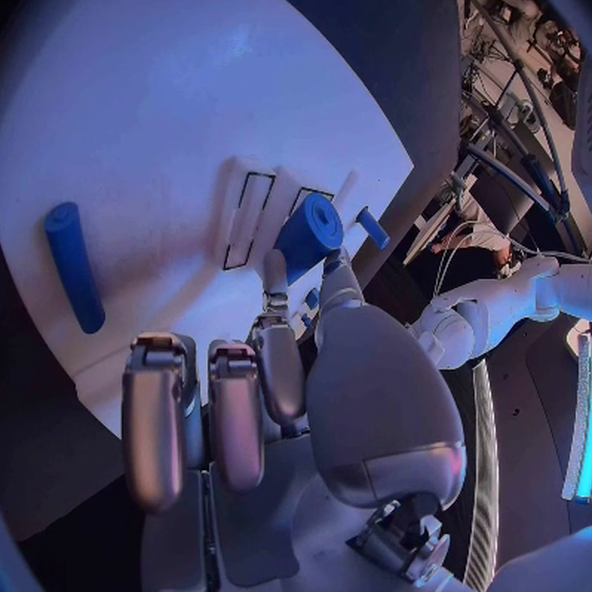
Of the spot at pixel column 386, row 215 and the spot at pixel column 432, row 119, the one with the larger depth is the spot at pixel column 386, row 215.
Comparing how far the spot at pixel column 390, row 184 and the spot at pixel column 245, row 276 are from the camera, the nearer is the spot at pixel column 245, row 276.
The image puts the spot at pixel column 392, row 206 at a depth of 30.9 cm.
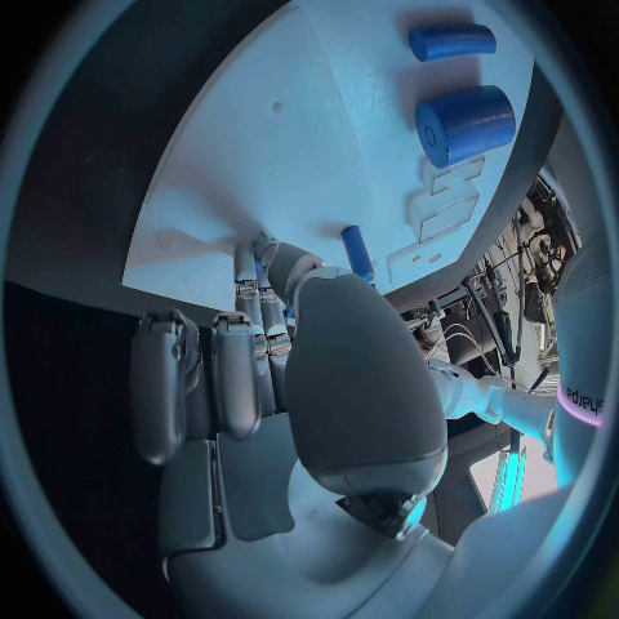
Of the spot at pixel column 164, row 236 and the spot at pixel column 441, row 213, the one with the larger depth is the spot at pixel column 441, row 213.
Comparing how far the spot at pixel column 439, row 235 and the spot at pixel column 324, row 169 are from the camera, the nearer is the spot at pixel column 324, row 169.
The image puts the spot at pixel column 454, row 275 at a depth of 37.5 cm.
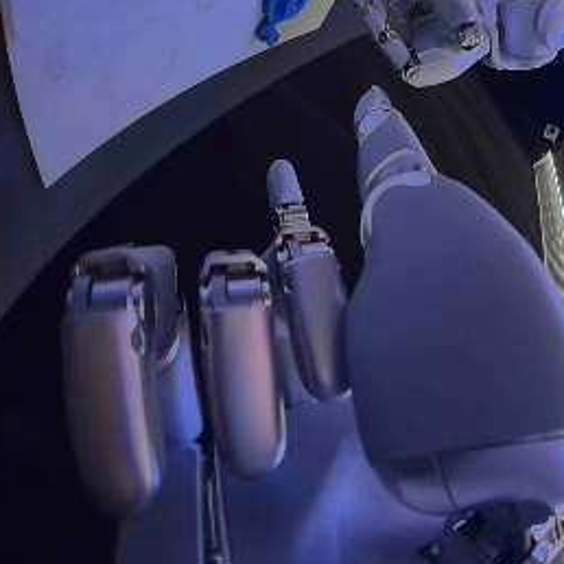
Of the spot at pixel column 116, row 158 and the spot at pixel column 141, row 165, the one with the larger depth is the spot at pixel column 141, row 165.
Comparing how far the spot at pixel column 121, row 86 and the spot at pixel column 525, row 156 are from the camera, the nearer is the spot at pixel column 121, row 86.
The image puts the spot at pixel column 495, row 160 at a depth of 158.6 cm.
